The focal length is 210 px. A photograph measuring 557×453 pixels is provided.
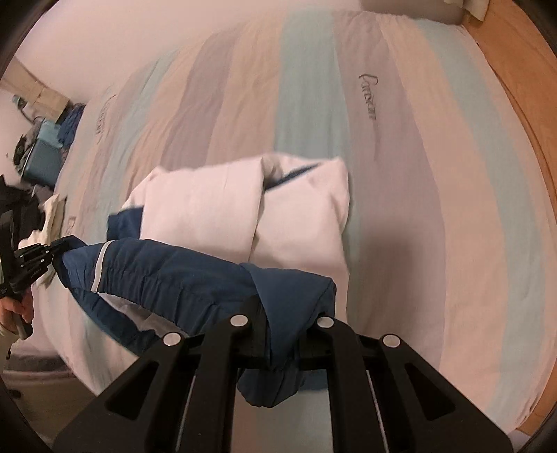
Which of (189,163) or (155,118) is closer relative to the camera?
(189,163)

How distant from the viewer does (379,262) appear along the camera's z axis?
0.885ft

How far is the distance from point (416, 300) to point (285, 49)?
596 mm

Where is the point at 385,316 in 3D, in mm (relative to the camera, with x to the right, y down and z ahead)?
(135, 117, 244)

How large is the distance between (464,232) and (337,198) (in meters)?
0.21

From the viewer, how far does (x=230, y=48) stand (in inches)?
17.66

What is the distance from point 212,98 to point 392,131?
15.66 inches

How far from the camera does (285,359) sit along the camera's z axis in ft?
0.25

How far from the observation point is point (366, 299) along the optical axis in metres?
0.26

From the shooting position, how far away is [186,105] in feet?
1.47

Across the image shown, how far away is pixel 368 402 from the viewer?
0.04 metres

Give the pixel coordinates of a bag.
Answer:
(42, 157)

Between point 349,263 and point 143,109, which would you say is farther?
point 143,109

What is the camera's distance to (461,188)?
0.864 feet

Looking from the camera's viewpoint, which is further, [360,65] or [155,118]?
[155,118]

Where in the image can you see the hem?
(167, 275)

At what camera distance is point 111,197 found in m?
0.44

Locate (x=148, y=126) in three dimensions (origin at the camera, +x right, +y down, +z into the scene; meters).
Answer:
(-0.377, -0.283, 0.471)

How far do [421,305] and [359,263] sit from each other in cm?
10.8
